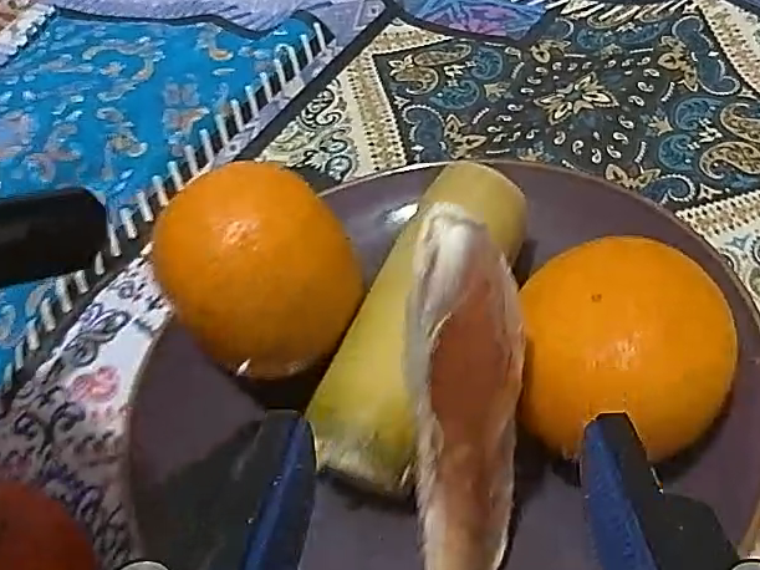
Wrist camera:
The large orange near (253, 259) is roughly 6.4 cm across.
